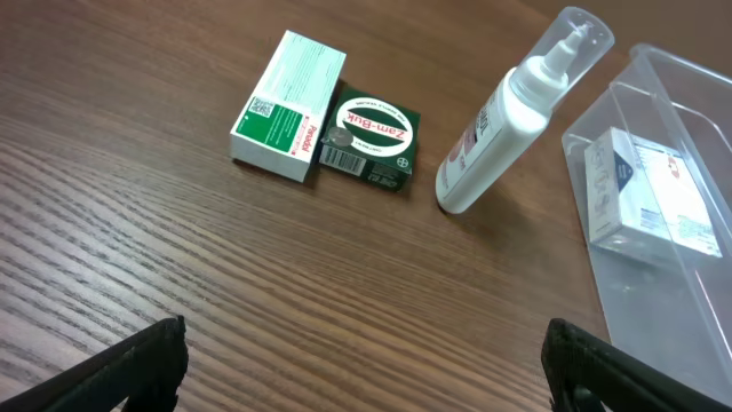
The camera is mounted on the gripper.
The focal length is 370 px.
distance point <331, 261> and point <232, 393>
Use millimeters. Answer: 86 mm or so.
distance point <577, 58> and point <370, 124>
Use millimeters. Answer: 131 mm or so.
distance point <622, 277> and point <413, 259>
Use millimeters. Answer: 147 mm or so.
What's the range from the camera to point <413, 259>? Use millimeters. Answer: Roughly 245 mm.
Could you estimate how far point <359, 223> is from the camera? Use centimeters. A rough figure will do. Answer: About 25 cm.
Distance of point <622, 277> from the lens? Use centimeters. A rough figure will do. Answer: Its depth is about 25 cm.
